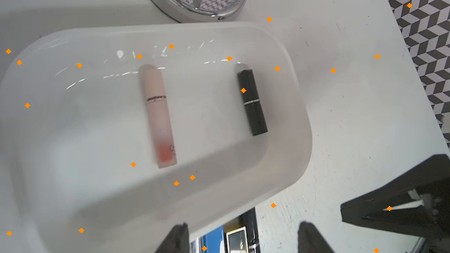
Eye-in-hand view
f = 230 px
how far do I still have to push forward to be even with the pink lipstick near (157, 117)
14.3 centimetres
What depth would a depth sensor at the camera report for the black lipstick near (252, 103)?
30.1 centimetres
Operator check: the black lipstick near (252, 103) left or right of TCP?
right
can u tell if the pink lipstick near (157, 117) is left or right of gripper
left
